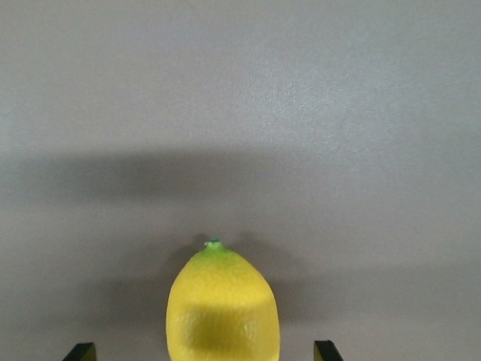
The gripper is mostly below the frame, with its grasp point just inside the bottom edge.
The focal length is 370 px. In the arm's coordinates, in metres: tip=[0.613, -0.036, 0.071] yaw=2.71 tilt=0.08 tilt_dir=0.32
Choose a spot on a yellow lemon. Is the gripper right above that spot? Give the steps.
Yellow lemon: pixel (222, 326)
Spot straight below the gripper: (209, 330)
Error right in the image ~ 0.007 m
Error up in the image ~ 0.002 m
Image right, in the arm's axes = (cos(yaw), sin(yaw)) = (cos(2.71), sin(2.71)) = (-0.908, 0.418)
Image up, in the arm's axes = (-sin(yaw), cos(yaw)) = (-0.418, -0.908)
Move = error right * image right + error up * image up = 0.007 * (-0.908, 0.418) + 0.002 * (-0.418, -0.908) = (-0.007, 0.001) m
New position = tip + move = (0.613, -0.036) + (-0.007, 0.001) = (0.606, -0.035) m
Length of the move = sqrt((-0.007)**2 + 0.001**2) = 0.007 m
Lined up (within 0.02 m)? 0.007 < 0.02, so yes
